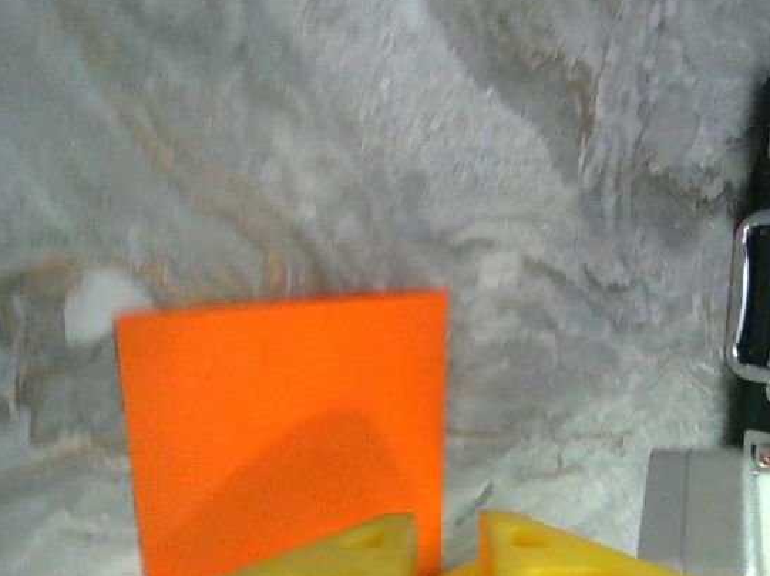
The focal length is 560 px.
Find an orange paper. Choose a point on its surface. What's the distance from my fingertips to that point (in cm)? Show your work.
Where the fingertips would meet: at (444, 542), depth ≈ 9.3 cm
Orange paper: at (285, 420), depth ≈ 16.0 cm
Ahead = object depth - fingertip depth = 16.0 - 9.3 = 6.7 cm
Right of the fingertips ≈ -4.5 cm
Down from the fingertips ≈ -1.0 cm
Distance = √(ahead² + right² + down²) = √(6.7² + (-4.5)² + (-1.0)²) = 8.1 cm
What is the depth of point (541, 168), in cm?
22.6
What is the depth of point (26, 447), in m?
0.123
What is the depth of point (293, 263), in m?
0.160
